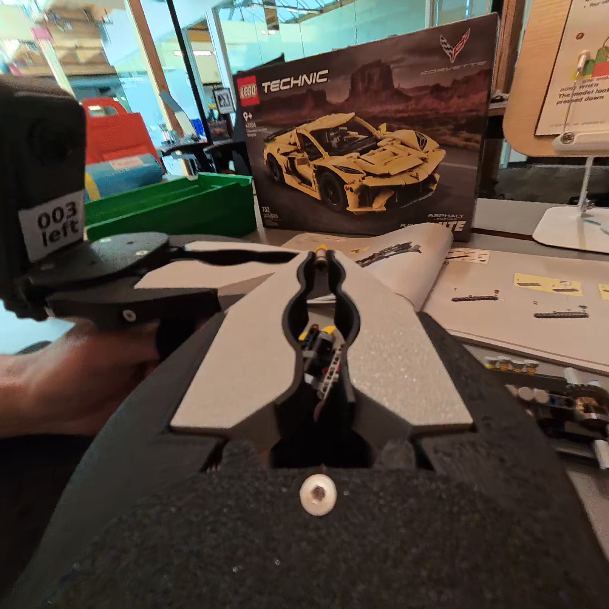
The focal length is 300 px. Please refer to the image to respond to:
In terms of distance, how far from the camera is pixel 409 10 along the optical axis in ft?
10.255

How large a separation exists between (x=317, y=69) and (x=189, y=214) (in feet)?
0.957

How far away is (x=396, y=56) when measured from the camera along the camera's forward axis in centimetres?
35.4

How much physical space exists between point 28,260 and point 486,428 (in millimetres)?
211

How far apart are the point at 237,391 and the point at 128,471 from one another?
24 millimetres

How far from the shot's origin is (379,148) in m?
0.422

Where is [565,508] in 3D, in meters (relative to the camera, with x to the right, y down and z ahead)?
(0.044, 0.034, 0.051)

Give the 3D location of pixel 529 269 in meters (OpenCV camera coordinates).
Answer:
(0.270, -0.043, 0.342)

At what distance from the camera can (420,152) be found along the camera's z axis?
397 millimetres

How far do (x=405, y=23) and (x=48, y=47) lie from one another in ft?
17.448

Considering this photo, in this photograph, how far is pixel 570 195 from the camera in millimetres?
2195

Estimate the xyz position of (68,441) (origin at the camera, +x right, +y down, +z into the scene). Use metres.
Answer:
(-0.168, 0.097, 0.239)

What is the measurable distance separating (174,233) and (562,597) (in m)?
0.543

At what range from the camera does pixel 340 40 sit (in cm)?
381.7

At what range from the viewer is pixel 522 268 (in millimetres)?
346

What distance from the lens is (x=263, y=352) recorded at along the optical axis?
8.3cm

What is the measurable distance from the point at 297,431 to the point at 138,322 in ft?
0.455

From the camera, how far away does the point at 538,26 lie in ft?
1.045
